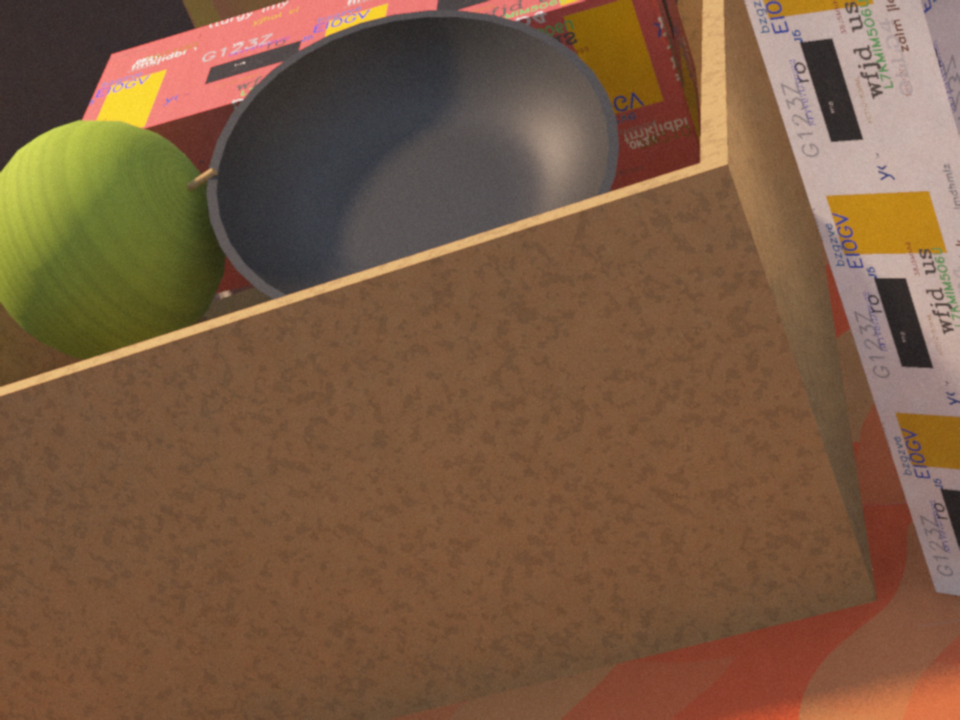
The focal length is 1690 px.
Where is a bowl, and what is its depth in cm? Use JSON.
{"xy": [404, 145], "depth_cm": 53.0}
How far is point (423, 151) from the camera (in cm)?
52.8
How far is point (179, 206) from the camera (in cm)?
50.1
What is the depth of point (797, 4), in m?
0.344
